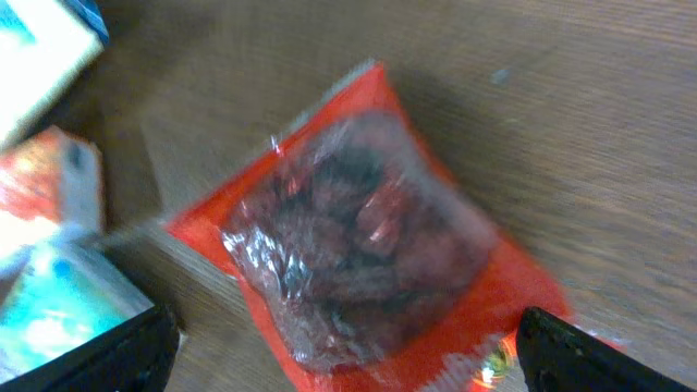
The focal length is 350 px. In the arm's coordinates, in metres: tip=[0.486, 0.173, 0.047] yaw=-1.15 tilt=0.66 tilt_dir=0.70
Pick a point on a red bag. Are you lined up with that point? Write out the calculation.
Red bag: at (390, 284)
Where the gripper would land if lowered straight down: (355, 317)
Offset right in the picture ≈ 0.011 m
Offset up in the picture ≈ 0.009 m
Picture right, in the arm's axes = (cos(yaw), sin(yaw)) = (cos(-1.15), sin(-1.15)) = (0.408, -0.913)
Picture up, in the arm's axes = (-sin(yaw), cos(yaw)) = (0.913, 0.408)
Move = offset right · picture right + offset up · picture up = 0.011 · (0.408, -0.913) + 0.009 · (0.913, 0.408) = (0.013, -0.006) m
Target = tip + move = (0.486, 0.173) + (0.013, -0.006) = (0.499, 0.167) m
Length of the move = √(0.013² + (-0.006)²) = 0.014 m
Lined up (within 0.02 m)? 0.014 < 0.02, so yes
